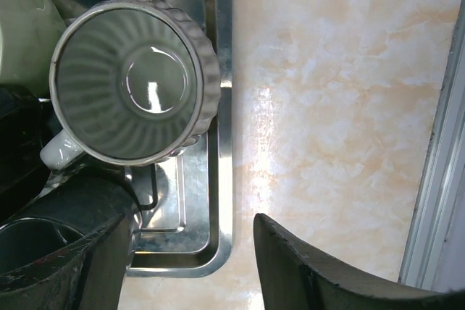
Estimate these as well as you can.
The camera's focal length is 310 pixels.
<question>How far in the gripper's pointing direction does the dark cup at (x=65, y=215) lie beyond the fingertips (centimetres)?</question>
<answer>2.7 centimetres.</answer>
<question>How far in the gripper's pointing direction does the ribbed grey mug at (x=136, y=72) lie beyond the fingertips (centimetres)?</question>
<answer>13.3 centimetres.</answer>
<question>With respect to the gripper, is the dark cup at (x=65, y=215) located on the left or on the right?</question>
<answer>Left.</answer>
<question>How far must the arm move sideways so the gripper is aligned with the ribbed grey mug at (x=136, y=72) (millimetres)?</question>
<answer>Left: 43 millimetres.</answer>
